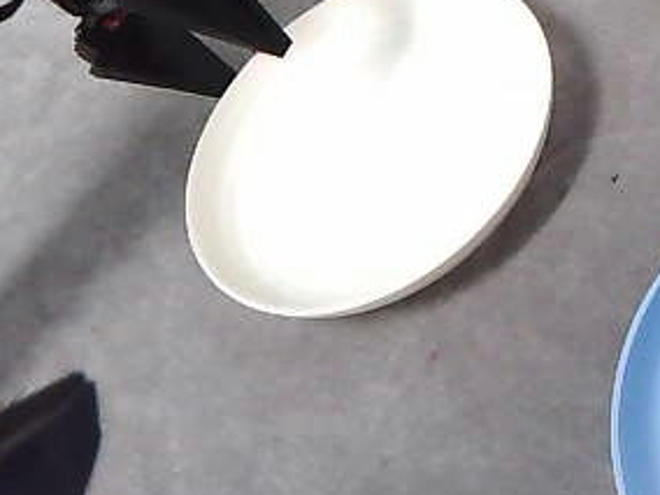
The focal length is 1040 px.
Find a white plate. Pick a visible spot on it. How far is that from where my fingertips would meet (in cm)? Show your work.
Where the fingertips would meet: pixel (489, 404), depth: about 12.3 cm
White plate: pixel (361, 156), depth: about 52.6 cm
Forward = object depth - fingertip depth = 52.6 - 12.3 = 40.3 cm
Right of the fingertips: about -6.1 cm
Down from the fingertips: about -2.7 cm
Straight-line distance = sqrt(forward^2 + right^2 + down^2) = sqrt(40.3^2 + (-6.1)^2 + (-2.7)^2) = 40.8 cm
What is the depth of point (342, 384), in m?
0.458
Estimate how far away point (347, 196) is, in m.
0.514
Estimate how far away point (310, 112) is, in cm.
55.3
